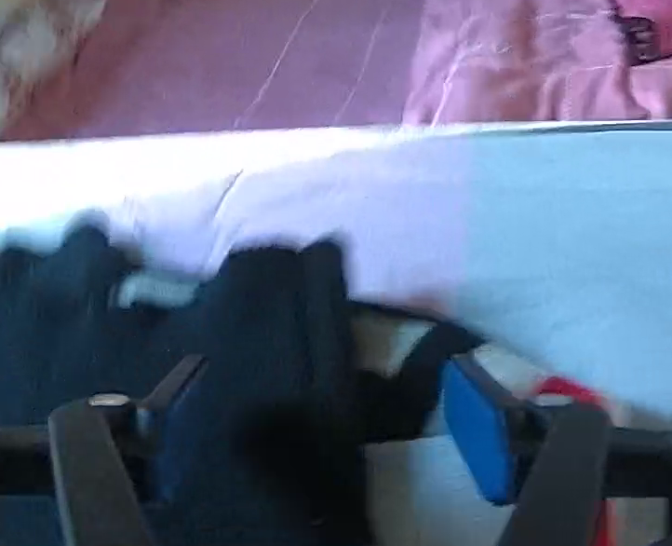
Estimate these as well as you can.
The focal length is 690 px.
<question>The spot at pixel (358, 525) or the spot at pixel (257, 335), farther from camera? Answer in a sentence.</question>
<answer>The spot at pixel (257, 335) is deeper.</answer>
<question>Depth reading at the spot at pixel (635, 20) in mm? No need to be exact. Tell me briefly.</question>
<answer>Roughly 769 mm.</answer>
<question>How far apart, point to point, are the spot at pixel (127, 102) and the spot at pixel (635, 20) in mm? No need to be exact. Tell me briefly.</question>
<answer>roughly 785 mm</answer>
<question>Distance of the spot at pixel (127, 102) from the lens in mm? No need to be exact. Tell me briefly.</question>
<answer>Around 1090 mm.</answer>
<question>Can you tell if the spot at pixel (626, 72) is more than 2000 mm away from the camera?</question>
<answer>No</answer>
<question>Judging from the image, how far is the spot at pixel (257, 335) from the spot at pixel (358, 525) in mm? No need to be exact. Tell me briefly.</question>
<answer>~49 mm</answer>
<question>How far are the spot at pixel (626, 72) and the spot at pixel (563, 77) from each other in mm? No need to be exact. Tell me briefly.</question>
<answer>Approximately 75 mm.</answer>
